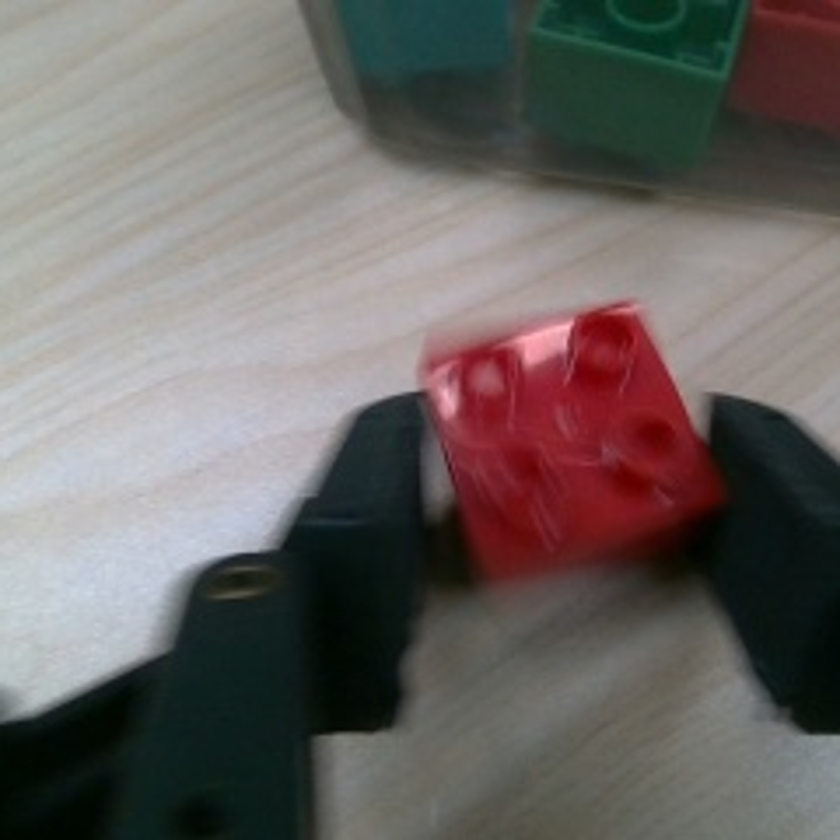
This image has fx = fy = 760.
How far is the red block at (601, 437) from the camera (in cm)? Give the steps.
Physical size ~ 2.8 cm
Edges: (453, 479), (689, 413)
Size in pixels = sqrt((689 - 453)**2 + (479 - 413)**2) = 245 px
Depth = focal length * physical size / size in pixels = 760 * 2.8 / 245 = 8.7 cm
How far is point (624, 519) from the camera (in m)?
0.083
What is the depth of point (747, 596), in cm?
8.3
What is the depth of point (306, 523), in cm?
7.2
